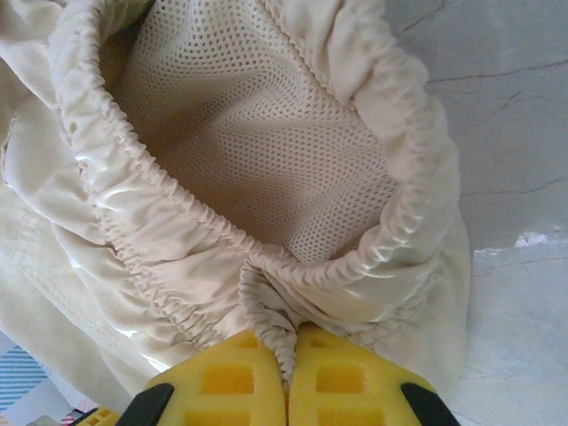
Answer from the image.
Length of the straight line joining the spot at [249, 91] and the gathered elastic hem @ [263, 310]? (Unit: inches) around 2.3 inches
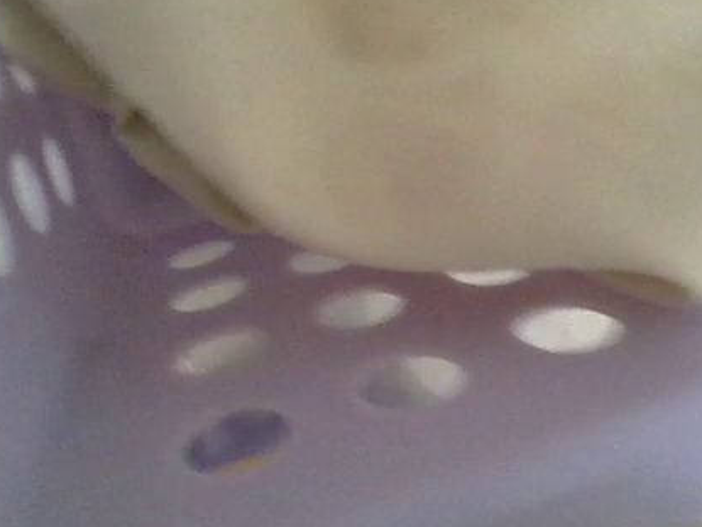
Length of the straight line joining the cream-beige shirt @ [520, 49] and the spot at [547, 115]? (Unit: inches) around 0.4 inches
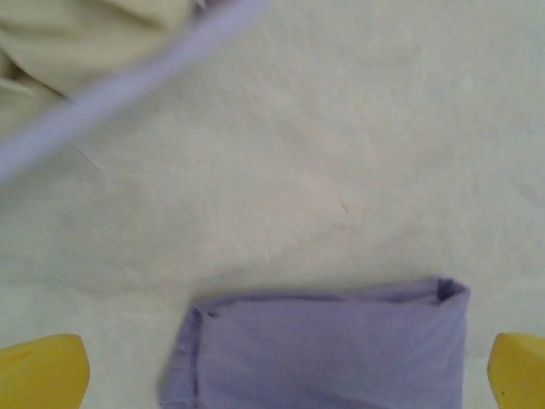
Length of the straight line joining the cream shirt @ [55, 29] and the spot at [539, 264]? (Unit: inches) around 16.4 inches
